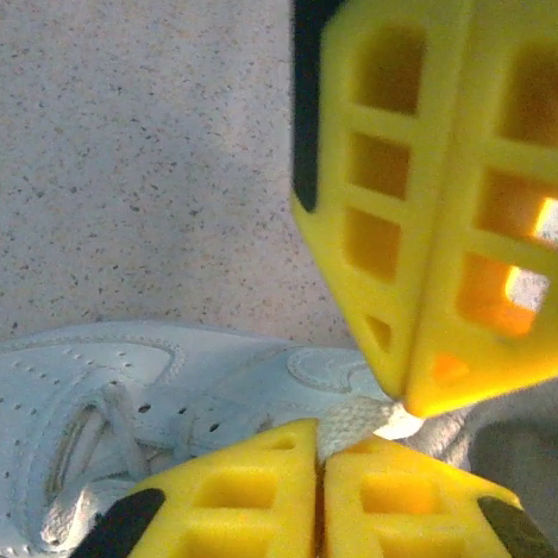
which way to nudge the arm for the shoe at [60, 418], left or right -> left
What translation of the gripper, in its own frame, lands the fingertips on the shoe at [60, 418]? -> 7.9 cm left, 2.8 cm down, 3.6 cm forward
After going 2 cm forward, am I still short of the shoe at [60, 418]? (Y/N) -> Y
